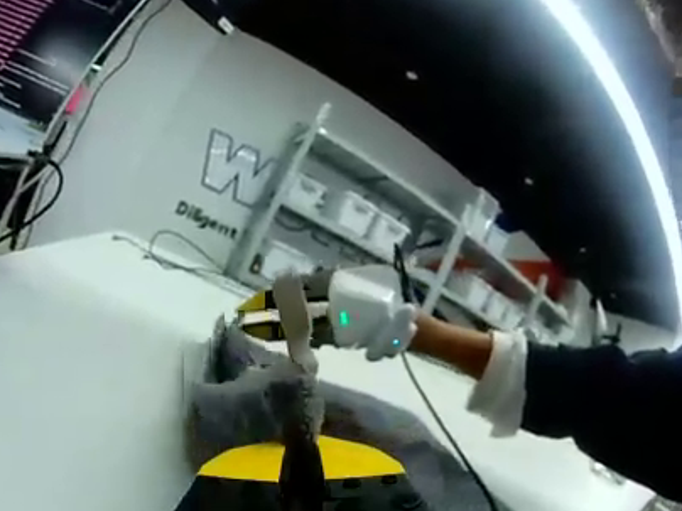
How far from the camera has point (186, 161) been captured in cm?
259.8

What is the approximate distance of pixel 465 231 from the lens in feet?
9.830

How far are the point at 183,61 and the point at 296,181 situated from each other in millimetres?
1350

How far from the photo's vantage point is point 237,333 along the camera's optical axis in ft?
1.245

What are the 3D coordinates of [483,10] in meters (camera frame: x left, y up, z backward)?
(-0.976, 1.598, -1.805)

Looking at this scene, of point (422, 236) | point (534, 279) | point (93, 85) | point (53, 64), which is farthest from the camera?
point (534, 279)

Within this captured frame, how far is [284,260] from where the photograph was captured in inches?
103.58

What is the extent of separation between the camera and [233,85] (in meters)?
2.689

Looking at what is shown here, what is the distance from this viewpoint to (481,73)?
7.753 ft

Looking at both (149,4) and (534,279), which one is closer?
(149,4)

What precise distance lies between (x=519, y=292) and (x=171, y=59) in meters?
4.253

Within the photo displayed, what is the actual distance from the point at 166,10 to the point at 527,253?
16.257 ft

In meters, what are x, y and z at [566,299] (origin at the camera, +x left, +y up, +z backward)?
(-3.533, -0.597, -4.756)

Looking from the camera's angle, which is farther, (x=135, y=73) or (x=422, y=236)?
(x=422, y=236)

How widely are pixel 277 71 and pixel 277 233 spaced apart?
145.5 cm

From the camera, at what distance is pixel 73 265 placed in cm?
41.1

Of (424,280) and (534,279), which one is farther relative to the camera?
(534,279)

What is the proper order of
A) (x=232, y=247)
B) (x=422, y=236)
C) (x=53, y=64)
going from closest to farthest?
(x=53, y=64), (x=232, y=247), (x=422, y=236)

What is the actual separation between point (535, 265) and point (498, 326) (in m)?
1.667

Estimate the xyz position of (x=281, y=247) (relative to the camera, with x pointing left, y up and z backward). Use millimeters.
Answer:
(437, 64, -2603)

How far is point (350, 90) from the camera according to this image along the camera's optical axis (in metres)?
3.186

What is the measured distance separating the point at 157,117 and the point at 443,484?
9.138 feet

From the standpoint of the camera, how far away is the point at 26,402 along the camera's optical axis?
0.424 ft
